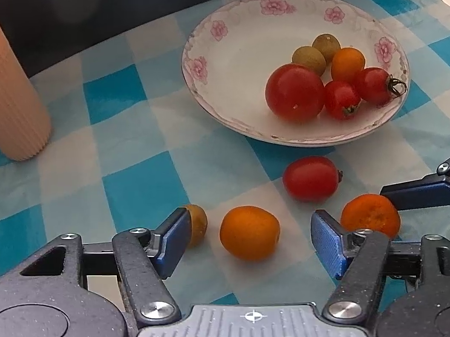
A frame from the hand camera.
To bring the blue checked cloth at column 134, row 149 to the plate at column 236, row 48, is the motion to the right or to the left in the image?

right

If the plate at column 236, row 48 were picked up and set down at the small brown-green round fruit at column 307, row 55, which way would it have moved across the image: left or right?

right

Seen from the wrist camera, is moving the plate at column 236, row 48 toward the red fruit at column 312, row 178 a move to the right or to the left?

right

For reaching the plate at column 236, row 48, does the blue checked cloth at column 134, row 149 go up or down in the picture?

up

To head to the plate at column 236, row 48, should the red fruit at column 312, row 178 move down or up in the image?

up

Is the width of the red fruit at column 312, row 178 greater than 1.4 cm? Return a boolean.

true

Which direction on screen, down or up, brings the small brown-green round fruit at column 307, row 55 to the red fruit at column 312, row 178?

down

